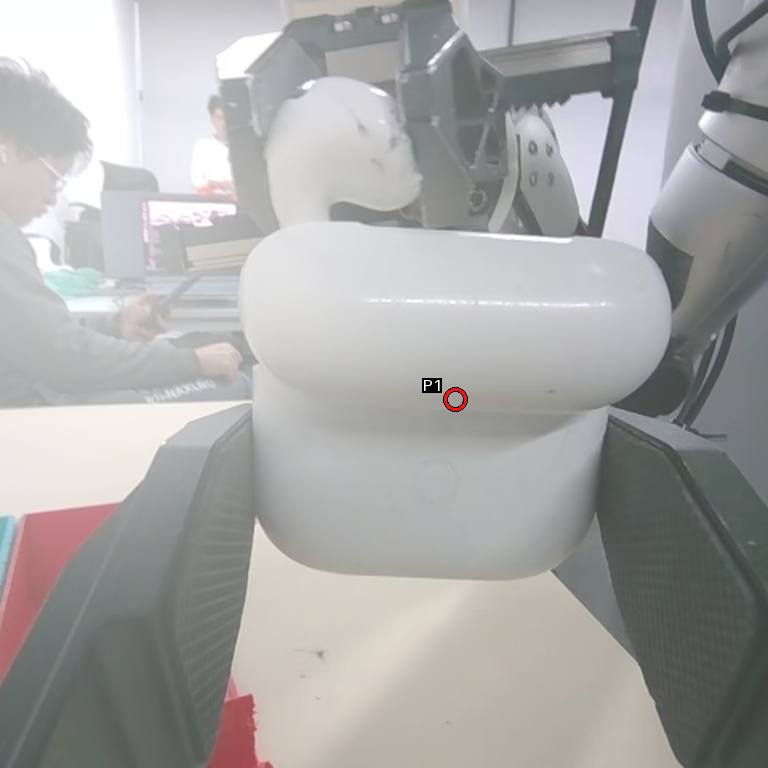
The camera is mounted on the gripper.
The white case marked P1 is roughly 5.0 cm across.
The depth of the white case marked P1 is 8.0 cm.
